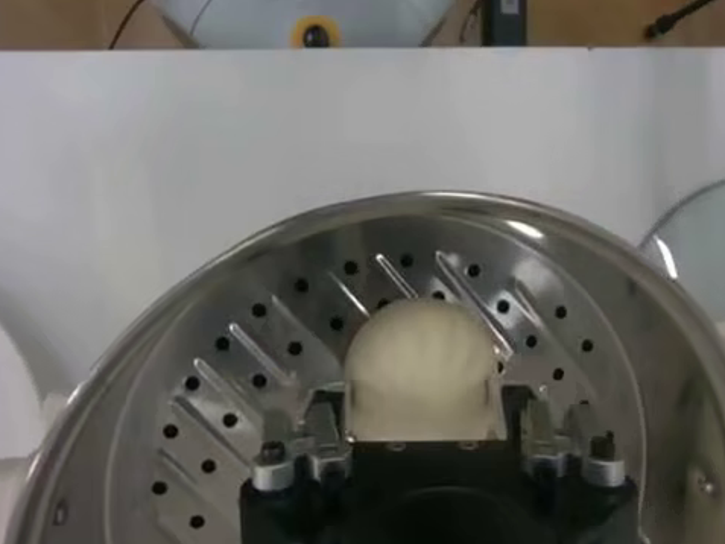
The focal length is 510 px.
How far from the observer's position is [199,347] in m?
0.235

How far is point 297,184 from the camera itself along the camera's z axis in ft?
1.259

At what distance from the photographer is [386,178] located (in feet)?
1.288

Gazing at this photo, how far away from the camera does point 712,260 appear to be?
1.404 feet

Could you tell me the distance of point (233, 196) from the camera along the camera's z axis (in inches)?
14.88

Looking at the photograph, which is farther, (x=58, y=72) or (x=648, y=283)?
(x=58, y=72)

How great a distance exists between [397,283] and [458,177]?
7.26 inches

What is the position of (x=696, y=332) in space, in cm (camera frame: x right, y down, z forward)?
(13.5, 2.4, 19.2)

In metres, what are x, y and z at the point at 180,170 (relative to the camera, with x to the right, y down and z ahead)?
(-0.130, -0.073, 0.373)

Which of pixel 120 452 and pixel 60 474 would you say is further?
pixel 120 452

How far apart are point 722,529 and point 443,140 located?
0.996ft

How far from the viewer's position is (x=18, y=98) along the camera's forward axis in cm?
35.7

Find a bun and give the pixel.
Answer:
(420, 371)

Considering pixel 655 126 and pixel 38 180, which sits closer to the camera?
pixel 38 180

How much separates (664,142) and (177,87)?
0.400 meters

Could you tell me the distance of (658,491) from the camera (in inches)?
10.11

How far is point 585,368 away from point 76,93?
37.5cm

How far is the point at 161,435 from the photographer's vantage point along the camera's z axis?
235 millimetres
